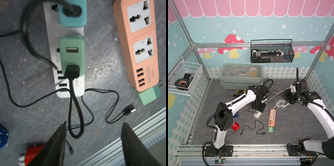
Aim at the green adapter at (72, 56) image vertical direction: up
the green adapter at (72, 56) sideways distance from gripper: 0.9 inches to the left
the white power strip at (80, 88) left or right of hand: left
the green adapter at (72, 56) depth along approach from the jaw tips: 1.7 inches
